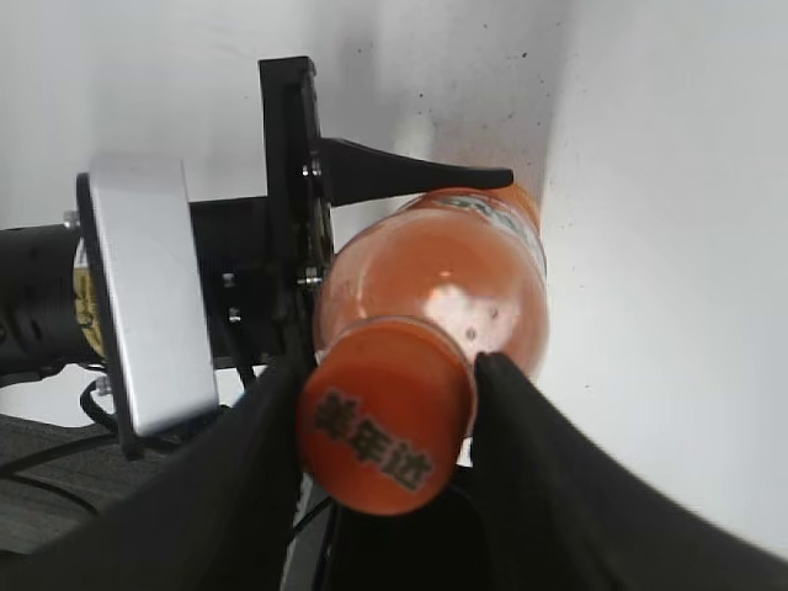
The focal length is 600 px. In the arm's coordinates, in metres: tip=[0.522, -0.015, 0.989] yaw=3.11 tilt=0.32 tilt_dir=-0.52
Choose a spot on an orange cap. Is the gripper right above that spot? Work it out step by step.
Orange cap: pixel (387, 406)
Going straight down, the gripper lands at: (391, 400)
Error right in the image ≈ 0.004 m
Error up in the image ≈ 0.007 m
Image right, in the arm's axes = (cos(yaw), sin(yaw)) = (cos(3.11), sin(3.11)) = (-1.000, 0.032)
Image up, in the arm's axes = (-sin(yaw), cos(yaw)) = (-0.032, -1.000)
Move = error right × image right + error up × image up = 0.004 × (-1.000, 0.032) + 0.007 × (-0.032, -1.000) = (-0.004, -0.007) m
New position = tip + move = (0.522, -0.015) + (-0.004, -0.007) = (0.518, -0.022) m
Length of the move = √((-0.004)² + (-0.007)²) = 0.008 m
Lined up (within 0.02 m)? 0.008 < 0.02, so yes
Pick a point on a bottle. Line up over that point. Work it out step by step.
Bottle: pixel (438, 286)
Going straight down, the gripper lands at: (391, 400)
Error right in the image ≈ 0.004 m
Error up in the image ≈ 0.015 m
Image right, in the arm's axes = (cos(yaw), sin(yaw)) = (cos(3.11), sin(3.11)) = (-1.000, 0.032)
Image up, in the arm's axes = (-sin(yaw), cos(yaw)) = (-0.032, -1.000)
Move = error right × image right + error up × image up = 0.004 × (-1.000, 0.032) + 0.015 × (-0.032, -1.000) = (-0.004, -0.015) m
New position = tip + move = (0.522, -0.015) + (-0.004, -0.015) = (0.518, -0.030) m
Length of the move = √((-0.004)² + (-0.015)²) = 0.016 m
Lined up before moving (within 0.02 m)? 0.016 < 0.02, so yes
